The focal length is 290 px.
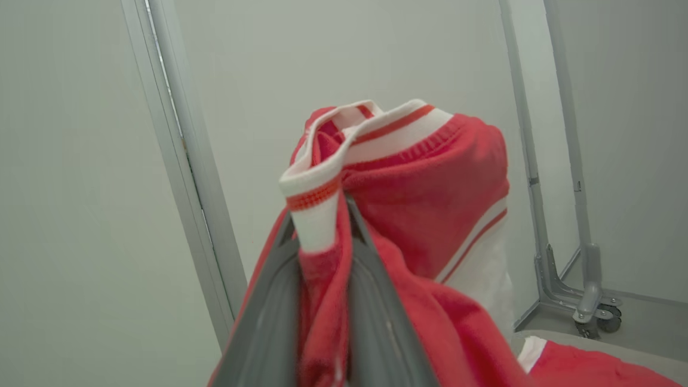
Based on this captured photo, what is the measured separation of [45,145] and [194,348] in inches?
12.95

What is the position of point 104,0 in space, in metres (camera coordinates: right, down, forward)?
(-0.311, -0.252, 0.342)

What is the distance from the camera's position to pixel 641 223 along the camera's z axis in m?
0.776

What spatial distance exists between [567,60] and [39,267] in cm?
112.8

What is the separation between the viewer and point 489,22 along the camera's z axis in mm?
832

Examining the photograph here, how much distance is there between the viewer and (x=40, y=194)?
31.3 cm

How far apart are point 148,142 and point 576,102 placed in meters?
0.978

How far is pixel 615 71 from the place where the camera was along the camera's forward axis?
2.309 ft

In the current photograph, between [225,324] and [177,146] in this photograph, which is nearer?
[177,146]

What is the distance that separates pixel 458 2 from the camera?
0.745 metres

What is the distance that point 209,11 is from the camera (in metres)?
0.394

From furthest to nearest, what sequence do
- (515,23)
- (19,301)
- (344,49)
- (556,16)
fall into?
(515,23)
(556,16)
(344,49)
(19,301)

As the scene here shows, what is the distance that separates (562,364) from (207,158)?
57.7 cm

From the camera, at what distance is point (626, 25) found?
0.661m

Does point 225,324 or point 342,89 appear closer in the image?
point 225,324

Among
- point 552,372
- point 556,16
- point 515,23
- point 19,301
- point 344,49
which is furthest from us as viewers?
point 515,23

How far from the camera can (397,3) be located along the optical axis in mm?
594

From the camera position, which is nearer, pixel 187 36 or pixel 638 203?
pixel 187 36

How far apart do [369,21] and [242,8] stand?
0.809 feet

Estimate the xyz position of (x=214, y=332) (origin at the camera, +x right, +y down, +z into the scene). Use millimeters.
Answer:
(-194, 209, 433)

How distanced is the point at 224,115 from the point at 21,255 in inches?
11.57

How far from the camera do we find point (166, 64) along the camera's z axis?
14.66 inches

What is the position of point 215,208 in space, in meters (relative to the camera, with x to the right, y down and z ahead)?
(-0.195, 0.023, 0.433)
